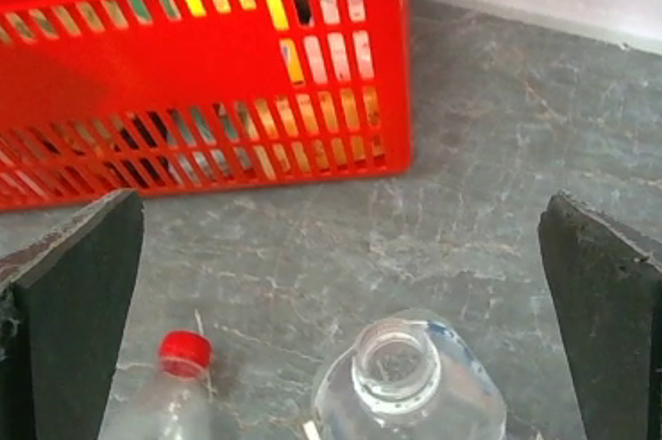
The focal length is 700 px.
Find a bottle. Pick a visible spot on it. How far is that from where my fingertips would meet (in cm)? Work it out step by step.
Where the fingertips would meet: at (339, 208), depth ≈ 14.9 cm
Bottle: at (410, 414), depth ≈ 24.4 cm
Ahead = object depth − fingertip depth = 24.4 − 14.9 = 9.5 cm
Right of the fingertips ≈ 2.3 cm
Down from the fingertips ≈ 8.3 cm
Distance = √(ahead² + right² + down²) = √(9.5² + 2.3² + 8.3²) = 12.8 cm
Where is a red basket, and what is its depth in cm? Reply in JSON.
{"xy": [135, 70], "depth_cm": 44.4}
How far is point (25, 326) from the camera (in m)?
0.10
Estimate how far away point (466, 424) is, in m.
0.25
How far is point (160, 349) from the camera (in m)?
0.43
